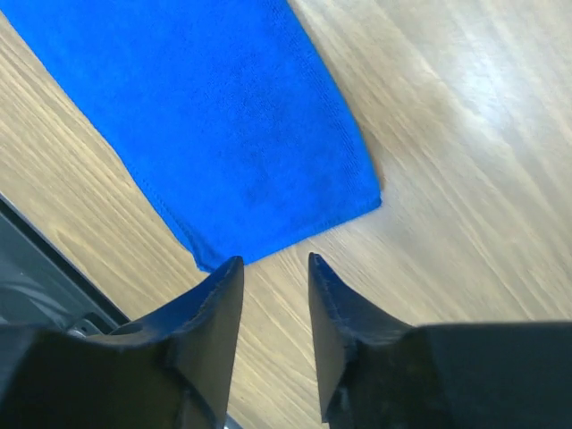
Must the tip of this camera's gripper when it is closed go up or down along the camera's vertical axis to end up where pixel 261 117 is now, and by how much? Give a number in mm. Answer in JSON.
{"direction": "up", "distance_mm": 78}

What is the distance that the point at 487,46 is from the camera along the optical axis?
0.166 m

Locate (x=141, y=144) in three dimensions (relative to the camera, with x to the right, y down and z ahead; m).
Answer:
(-0.099, -0.049, 0.237)

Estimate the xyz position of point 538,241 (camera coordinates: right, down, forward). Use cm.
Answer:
(14.3, 1.4, 19.9)

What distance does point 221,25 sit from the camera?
0.191 m

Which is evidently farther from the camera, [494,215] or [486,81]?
[494,215]

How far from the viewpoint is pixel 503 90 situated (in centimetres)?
17.2

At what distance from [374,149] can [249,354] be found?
0.668ft

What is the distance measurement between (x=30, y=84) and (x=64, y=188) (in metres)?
0.076

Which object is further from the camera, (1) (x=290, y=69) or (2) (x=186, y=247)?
(2) (x=186, y=247)

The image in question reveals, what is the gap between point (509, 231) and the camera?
201 millimetres

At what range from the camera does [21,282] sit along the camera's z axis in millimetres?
338

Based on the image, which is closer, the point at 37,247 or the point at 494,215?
the point at 494,215

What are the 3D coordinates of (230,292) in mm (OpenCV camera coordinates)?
(-18, 23, 109)

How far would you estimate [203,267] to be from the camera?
10.54 inches

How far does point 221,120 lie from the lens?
215 millimetres

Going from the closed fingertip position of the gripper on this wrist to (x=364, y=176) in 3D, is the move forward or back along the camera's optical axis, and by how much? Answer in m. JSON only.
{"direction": "forward", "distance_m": 0.057}

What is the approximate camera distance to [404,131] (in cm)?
19.2

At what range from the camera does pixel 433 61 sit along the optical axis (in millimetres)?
174

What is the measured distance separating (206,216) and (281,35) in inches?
4.99

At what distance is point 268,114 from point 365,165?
0.063m

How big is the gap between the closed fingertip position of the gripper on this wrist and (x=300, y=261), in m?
0.100

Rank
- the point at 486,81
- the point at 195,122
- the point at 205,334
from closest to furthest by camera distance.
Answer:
1. the point at 205,334
2. the point at 486,81
3. the point at 195,122

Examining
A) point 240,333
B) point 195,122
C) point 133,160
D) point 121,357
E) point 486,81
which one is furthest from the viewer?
point 240,333

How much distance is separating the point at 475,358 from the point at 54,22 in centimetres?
27.7

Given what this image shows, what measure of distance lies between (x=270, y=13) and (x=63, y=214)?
229mm

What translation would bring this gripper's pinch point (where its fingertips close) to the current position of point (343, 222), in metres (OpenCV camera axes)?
(0.040, -0.016, 0.074)
